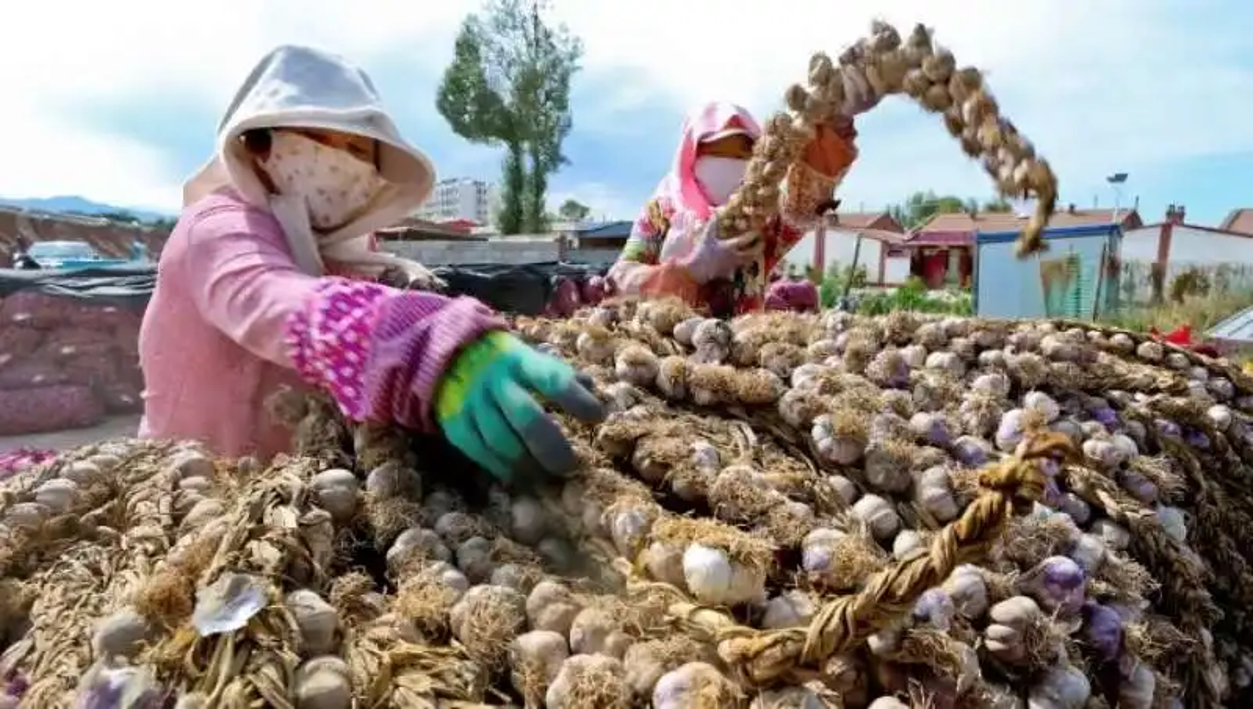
What's the distance from my viewpoint to the colorful sleeve cuff at column 382, row 346? Tell me briefly.
Maybe 1.49 metres.

how wide the colorful sleeve cuff at column 382, row 346 is? Tell me briefly.
About 0.17 metres.

Determine whether the patterned knit sleeve at column 329, row 320 is narrower than 0.23 metres. Yes or no?
Yes

Tell me the actual length of the colorful sleeve cuff at column 382, row 346. Tell me briefly.
0.27 metres end to end.

